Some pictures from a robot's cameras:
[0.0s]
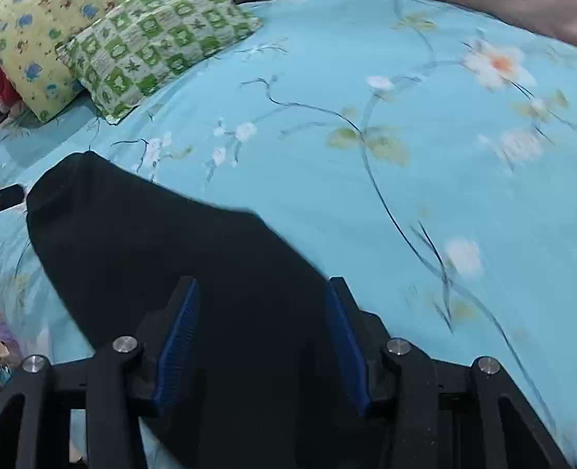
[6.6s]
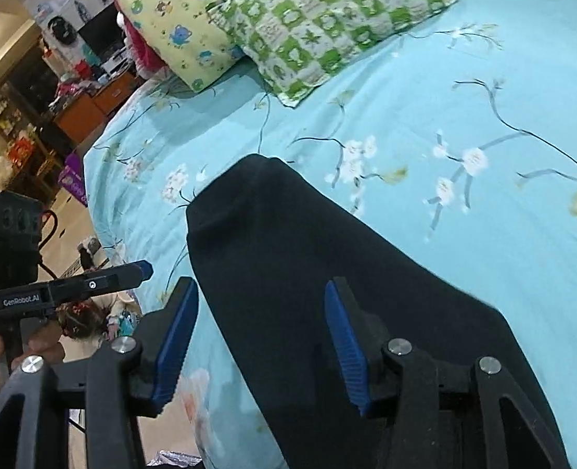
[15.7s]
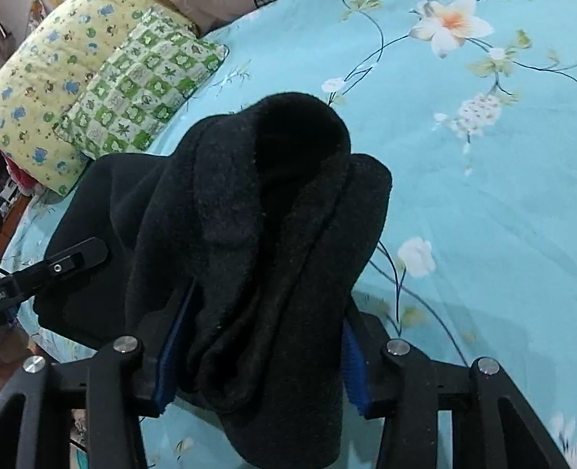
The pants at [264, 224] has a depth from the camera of 11 centimeters.
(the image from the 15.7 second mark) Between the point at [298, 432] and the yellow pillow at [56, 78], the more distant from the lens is the yellow pillow at [56, 78].
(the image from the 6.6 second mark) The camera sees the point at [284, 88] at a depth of 44 centimeters.
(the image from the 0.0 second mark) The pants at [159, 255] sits 24 centimeters from the camera.
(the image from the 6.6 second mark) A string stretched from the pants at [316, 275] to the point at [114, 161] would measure 45 centimeters.
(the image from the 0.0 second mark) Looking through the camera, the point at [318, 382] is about 17 centimeters away.
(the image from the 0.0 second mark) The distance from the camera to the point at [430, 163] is 26 centimeters.
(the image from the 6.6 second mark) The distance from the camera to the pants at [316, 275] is 26 centimeters.
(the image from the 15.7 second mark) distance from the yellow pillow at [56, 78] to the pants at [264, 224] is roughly 72 centimeters
